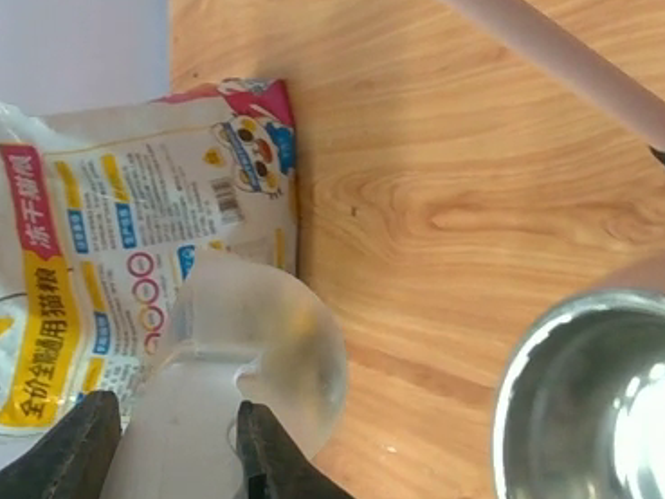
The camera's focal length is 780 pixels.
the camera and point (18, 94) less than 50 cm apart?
no
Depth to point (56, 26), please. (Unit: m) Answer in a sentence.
From the viewpoint of this photo, point (56, 26) is 0.909 m away.
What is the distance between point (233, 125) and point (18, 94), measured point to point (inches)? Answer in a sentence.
The real-world distance between point (233, 125) and point (18, 94) is approximately 17.7 in.
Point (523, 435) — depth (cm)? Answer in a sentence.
The estimated depth of point (523, 435) from the camera is 32.0 cm.
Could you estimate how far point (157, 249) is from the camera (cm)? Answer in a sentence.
Relative to the camera, point (157, 249) sits at a depth of 51.0 cm.
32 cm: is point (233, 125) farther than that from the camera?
yes
